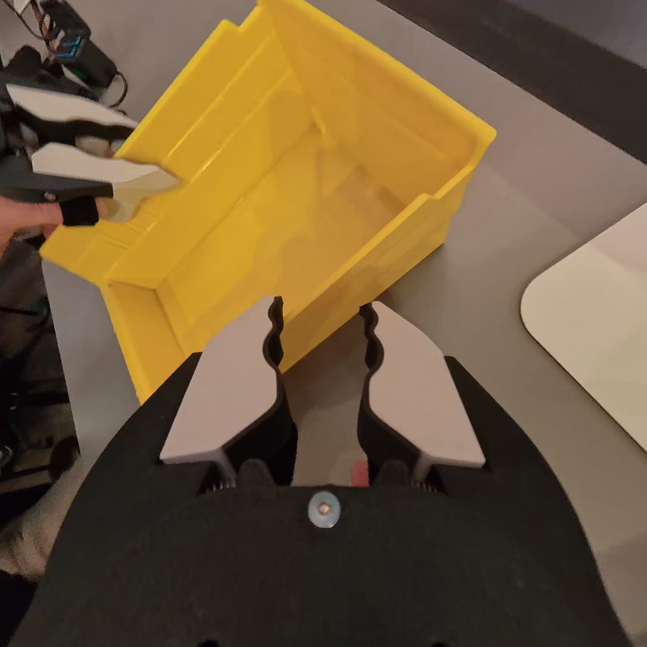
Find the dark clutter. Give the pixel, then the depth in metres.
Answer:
[63,42], 0.455 metres

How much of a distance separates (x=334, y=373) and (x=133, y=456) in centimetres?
17.6

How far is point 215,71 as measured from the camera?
8.01 inches

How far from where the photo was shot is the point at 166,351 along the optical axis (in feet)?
0.90

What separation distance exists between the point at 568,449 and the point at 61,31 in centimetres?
113.8

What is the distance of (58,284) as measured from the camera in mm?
416

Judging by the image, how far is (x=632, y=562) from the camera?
147 mm

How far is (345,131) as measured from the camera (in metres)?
0.23

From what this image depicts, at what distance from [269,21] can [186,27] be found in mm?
363

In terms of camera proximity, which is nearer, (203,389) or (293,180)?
(203,389)

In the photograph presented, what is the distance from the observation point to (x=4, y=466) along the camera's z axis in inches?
55.98

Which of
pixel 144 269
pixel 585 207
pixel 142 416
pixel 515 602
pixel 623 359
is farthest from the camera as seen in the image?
pixel 144 269

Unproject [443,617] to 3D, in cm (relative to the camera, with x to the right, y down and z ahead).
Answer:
(1.7, 4.2, 3.8)

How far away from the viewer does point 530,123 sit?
0.669 feet

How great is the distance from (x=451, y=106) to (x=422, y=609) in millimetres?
165

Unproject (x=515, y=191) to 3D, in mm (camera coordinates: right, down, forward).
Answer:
(142, -97, 200)

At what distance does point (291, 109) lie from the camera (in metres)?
0.25

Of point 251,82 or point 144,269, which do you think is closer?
point 251,82
